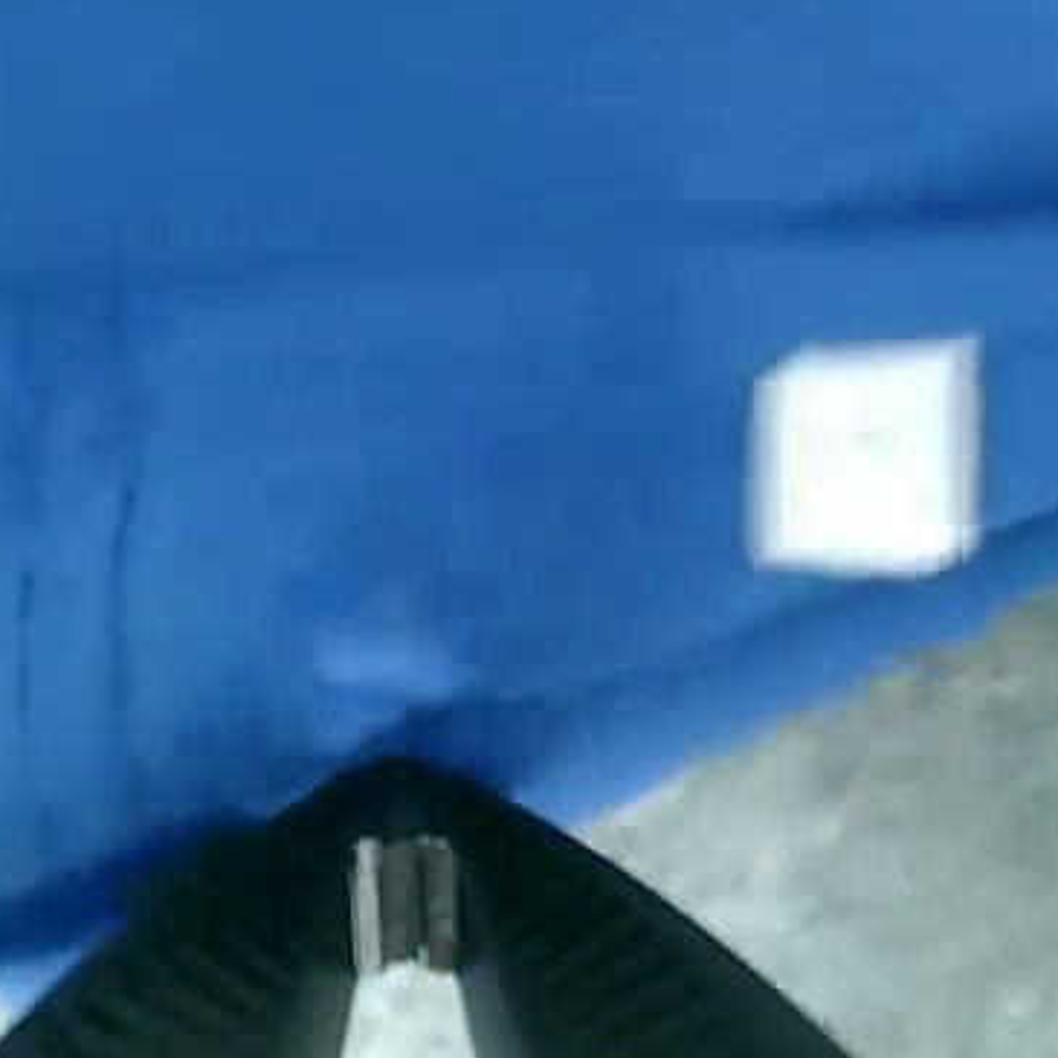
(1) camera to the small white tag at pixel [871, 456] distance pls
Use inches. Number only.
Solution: 4.7
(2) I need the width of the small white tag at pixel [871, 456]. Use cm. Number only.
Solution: 2.2
